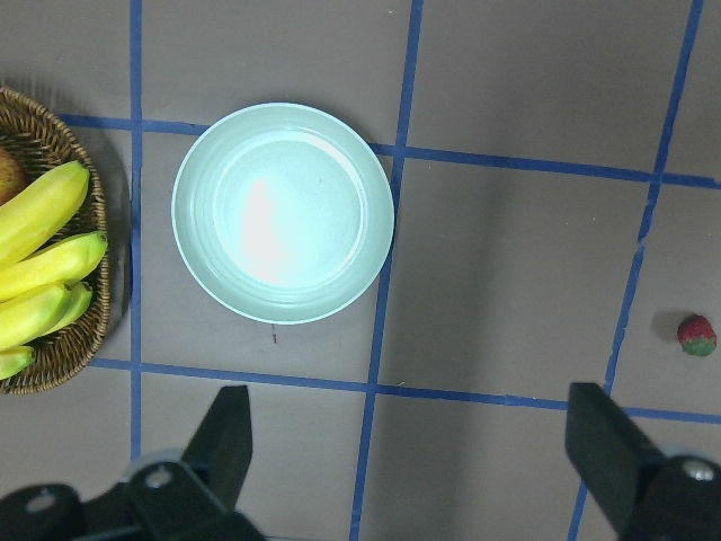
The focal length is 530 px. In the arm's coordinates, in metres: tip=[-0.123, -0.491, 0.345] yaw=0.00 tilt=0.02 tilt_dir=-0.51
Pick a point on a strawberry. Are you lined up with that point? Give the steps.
Strawberry: pixel (696, 337)
Spot straight below the gripper: (382, 234)
Error right in the picture: about 0.294 m
Error up in the picture: about -0.102 m
Picture right, in the arm's axes = (cos(yaw), sin(yaw)) = (cos(0.00), sin(0.00)) = (1.000, 0.000)
Picture up, in the arm's axes = (-sin(yaw), cos(yaw)) = (0.000, 1.000)
Move = error right * picture right + error up * picture up = 0.294 * (1.000, 0.000) + (-0.102) * (0.000, 1.000) = (0.294, -0.102) m
Target = tip + move = (-0.123, -0.491) + (0.294, -0.102) = (0.171, -0.593) m
Length of the move = sqrt(0.294^2 + (-0.102)^2) = 0.311 m
Lined up (within 0.02 m)? 0.311 >= 0.02, so no
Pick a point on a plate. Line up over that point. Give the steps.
Plate: pixel (282, 211)
Spot straight below the gripper: (382, 234)
Error right in the picture: about -0.091 m
Error up in the picture: about 0.021 m
Picture right, in the arm's axes = (cos(yaw), sin(yaw)) = (cos(0.00), sin(0.00)) = (1.000, 0.000)
Picture up, in the arm's axes = (-sin(yaw), cos(yaw)) = (0.000, 1.000)
Move = error right * picture right + error up * picture up = -0.091 * (1.000, 0.000) + 0.021 * (0.000, 1.000) = (-0.091, 0.021) m
Target = tip + move = (-0.123, -0.491) + (-0.091, 0.021) = (-0.214, -0.470) m
Length of the move = sqrt((-0.091)^2 + 0.021^2) = 0.093 m
Lined up before the move (within 0.02 m)? 0.093 >= 0.02, so no
